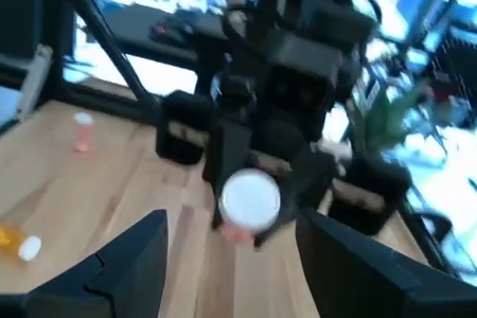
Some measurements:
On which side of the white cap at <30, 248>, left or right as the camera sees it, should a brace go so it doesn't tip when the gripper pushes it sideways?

left

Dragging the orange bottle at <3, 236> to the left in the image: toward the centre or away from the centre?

away from the centre

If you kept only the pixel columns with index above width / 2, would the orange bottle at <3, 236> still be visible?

no

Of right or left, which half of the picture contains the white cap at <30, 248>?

left

